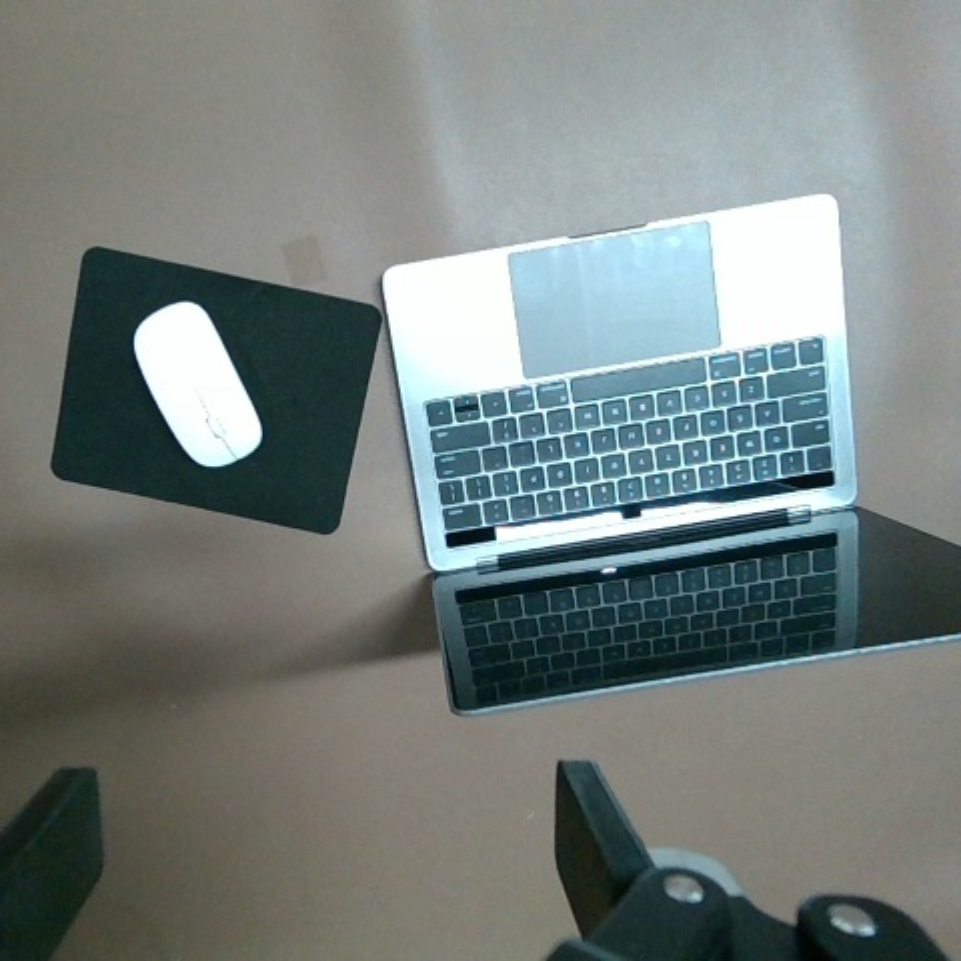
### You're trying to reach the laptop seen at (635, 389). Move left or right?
Confirmed: right.

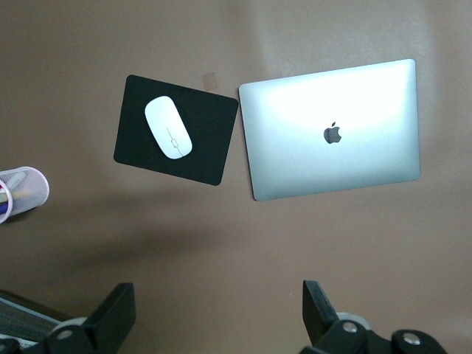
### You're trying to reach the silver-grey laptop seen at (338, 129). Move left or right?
Confirmed: right.

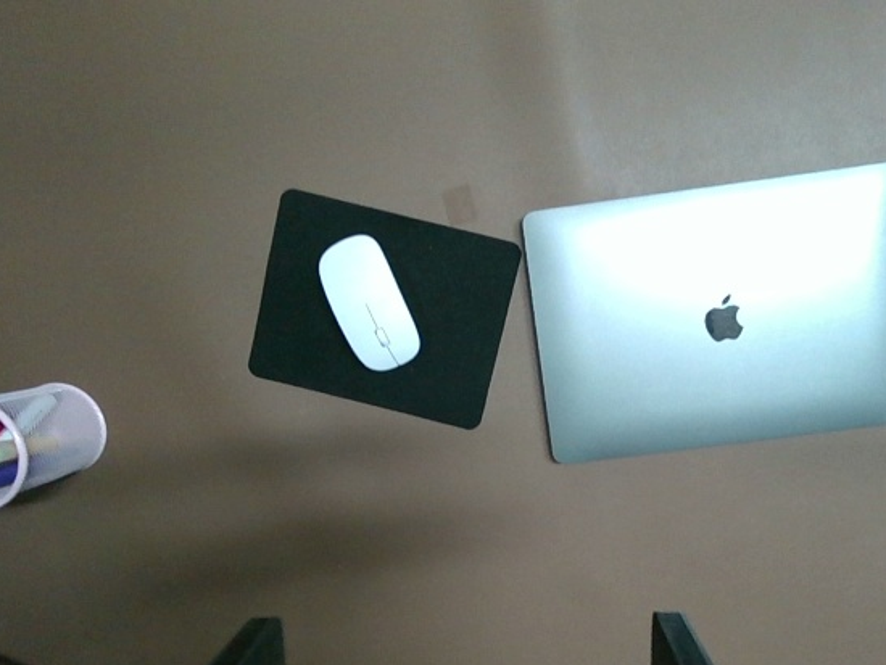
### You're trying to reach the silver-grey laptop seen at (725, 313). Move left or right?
Confirmed: right.

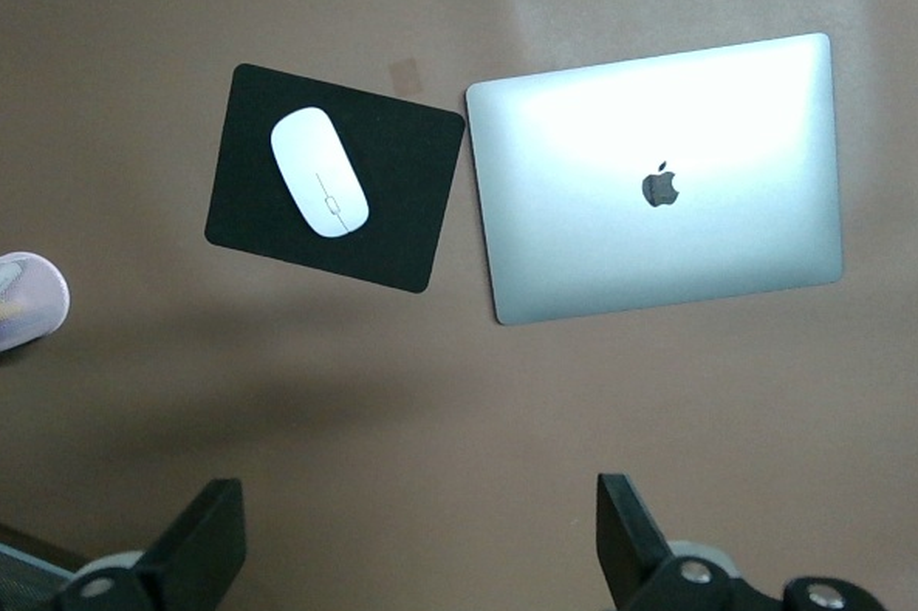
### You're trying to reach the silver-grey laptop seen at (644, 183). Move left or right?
Confirmed: right.

